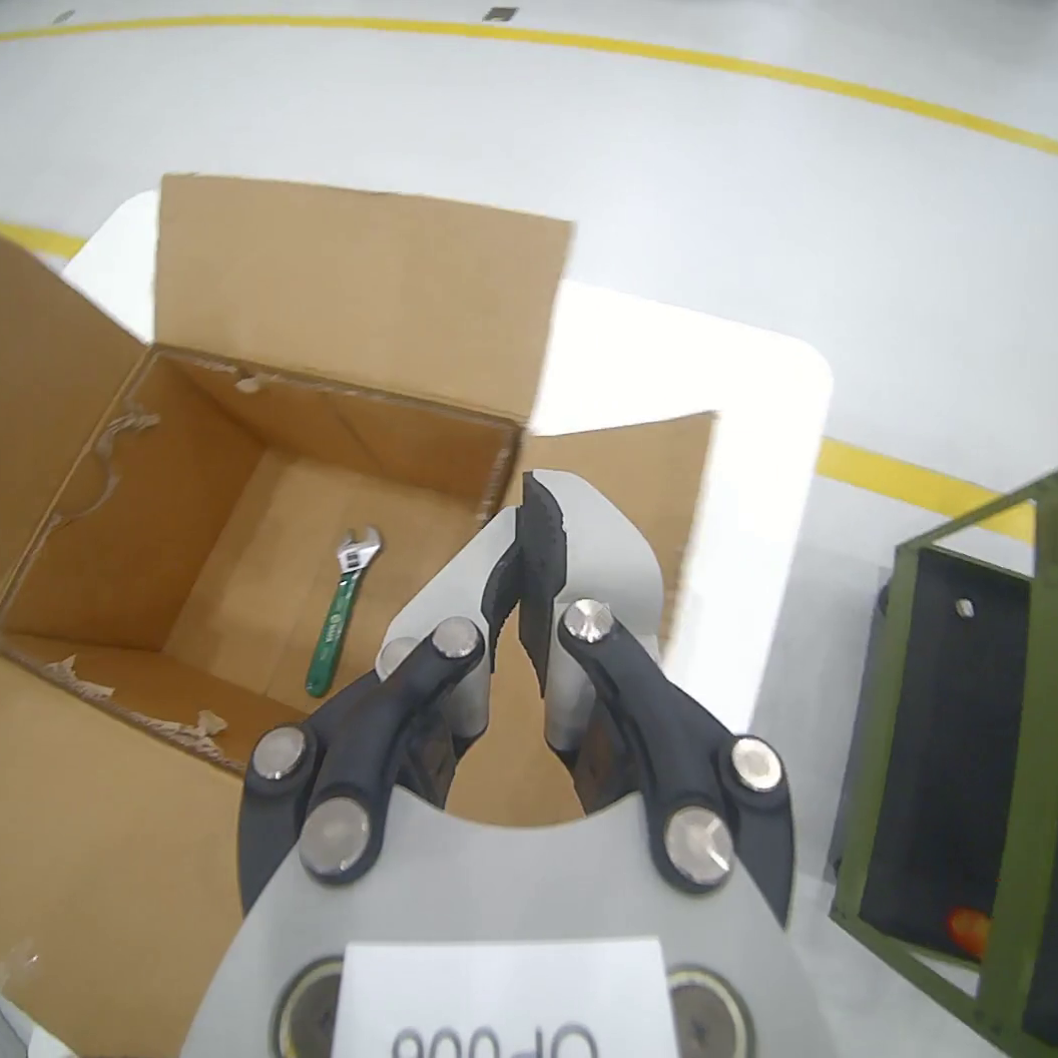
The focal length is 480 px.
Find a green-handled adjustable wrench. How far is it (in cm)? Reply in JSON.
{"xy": [357, 552], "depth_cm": 43.8}
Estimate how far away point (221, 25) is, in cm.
196.1
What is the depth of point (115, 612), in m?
0.370
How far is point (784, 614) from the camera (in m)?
0.981
